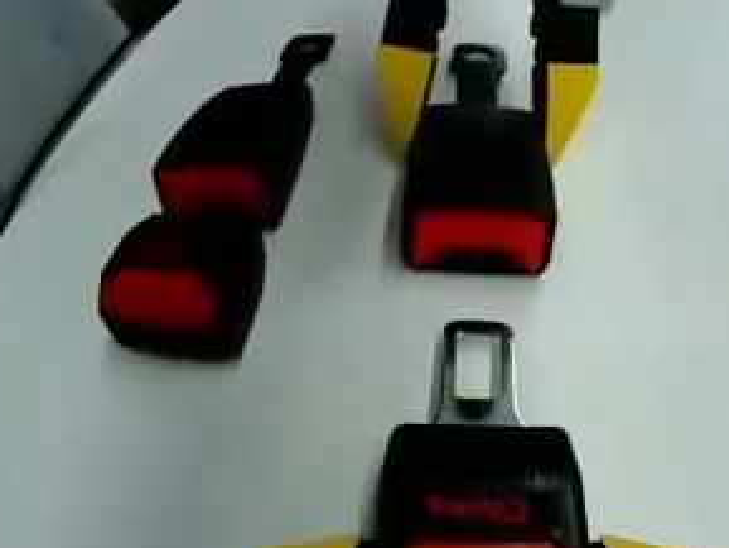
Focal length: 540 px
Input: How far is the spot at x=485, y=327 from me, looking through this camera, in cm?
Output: 16.5
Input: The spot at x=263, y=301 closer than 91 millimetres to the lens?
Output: No.
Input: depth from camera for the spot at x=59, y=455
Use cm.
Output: 15.7
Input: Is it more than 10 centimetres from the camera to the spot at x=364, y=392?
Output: Yes.
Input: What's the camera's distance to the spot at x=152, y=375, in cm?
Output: 17.4
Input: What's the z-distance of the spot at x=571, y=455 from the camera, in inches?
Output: 4.3
